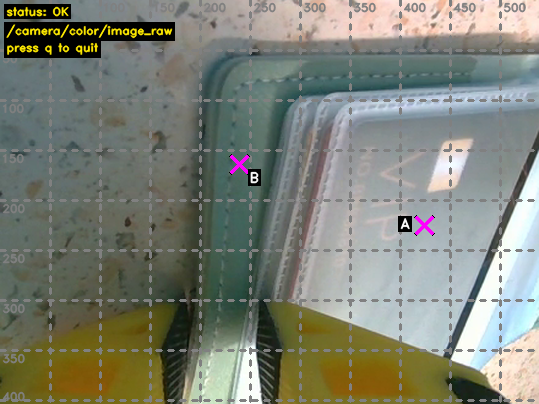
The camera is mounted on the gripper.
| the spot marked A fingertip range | 5.1 centimeters |
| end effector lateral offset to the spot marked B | right by 0.3 centimeters |
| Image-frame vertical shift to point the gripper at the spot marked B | up |
